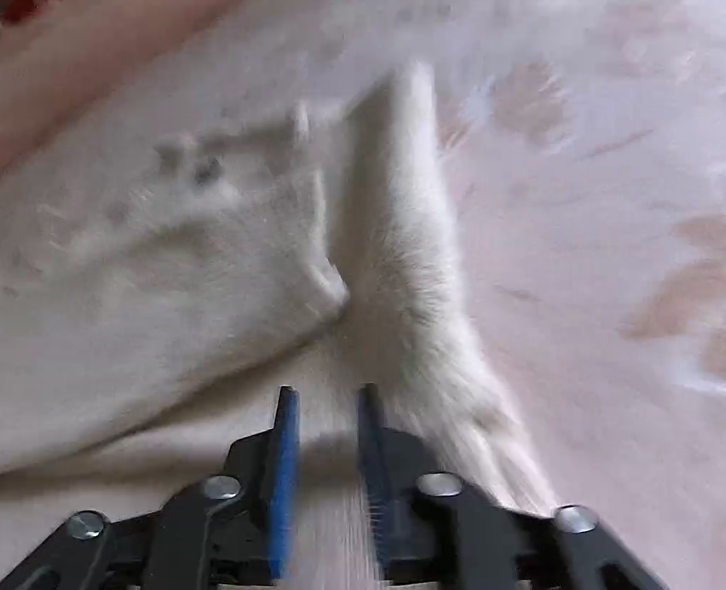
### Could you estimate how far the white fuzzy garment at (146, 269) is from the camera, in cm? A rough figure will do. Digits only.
23

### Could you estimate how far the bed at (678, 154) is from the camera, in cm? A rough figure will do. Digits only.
17

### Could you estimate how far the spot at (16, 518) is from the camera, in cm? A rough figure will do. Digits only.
16

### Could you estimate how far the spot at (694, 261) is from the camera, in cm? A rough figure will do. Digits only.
14

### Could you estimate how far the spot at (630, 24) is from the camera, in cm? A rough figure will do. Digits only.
24

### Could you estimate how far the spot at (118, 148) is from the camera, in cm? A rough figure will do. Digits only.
38

